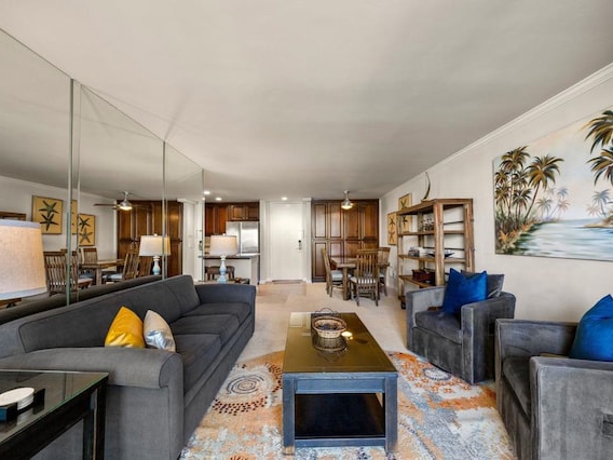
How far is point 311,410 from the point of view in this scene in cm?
174

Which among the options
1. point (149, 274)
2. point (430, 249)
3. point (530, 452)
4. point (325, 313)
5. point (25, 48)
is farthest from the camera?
point (430, 249)

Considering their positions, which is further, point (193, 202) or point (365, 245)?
point (365, 245)

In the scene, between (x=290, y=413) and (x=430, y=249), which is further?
(x=430, y=249)

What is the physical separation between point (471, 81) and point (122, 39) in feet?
7.51

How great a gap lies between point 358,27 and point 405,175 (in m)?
3.75

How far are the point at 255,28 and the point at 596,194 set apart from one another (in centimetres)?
252

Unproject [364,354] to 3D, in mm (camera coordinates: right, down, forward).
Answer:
(373, 801, 1704)

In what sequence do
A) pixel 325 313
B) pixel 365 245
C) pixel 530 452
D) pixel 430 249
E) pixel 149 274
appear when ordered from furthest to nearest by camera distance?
pixel 365 245 > pixel 430 249 > pixel 149 274 > pixel 325 313 > pixel 530 452

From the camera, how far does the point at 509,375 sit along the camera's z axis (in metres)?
1.54

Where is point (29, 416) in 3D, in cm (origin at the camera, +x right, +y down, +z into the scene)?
(-93, 63, 89)

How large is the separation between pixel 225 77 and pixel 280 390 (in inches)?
93.2

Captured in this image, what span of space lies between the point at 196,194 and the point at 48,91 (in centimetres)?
253

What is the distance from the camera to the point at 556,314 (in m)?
2.20

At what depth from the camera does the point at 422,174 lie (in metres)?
4.67

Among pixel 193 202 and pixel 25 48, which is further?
pixel 193 202

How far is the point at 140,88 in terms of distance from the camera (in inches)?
78.6

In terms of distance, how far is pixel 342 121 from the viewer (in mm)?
2585

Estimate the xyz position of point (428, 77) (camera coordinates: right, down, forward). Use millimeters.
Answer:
(868, -1082, 1872)

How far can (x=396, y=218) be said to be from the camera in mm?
5885

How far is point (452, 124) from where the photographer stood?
2684 millimetres

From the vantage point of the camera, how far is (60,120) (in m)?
2.43

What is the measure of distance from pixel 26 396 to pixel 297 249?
269 inches
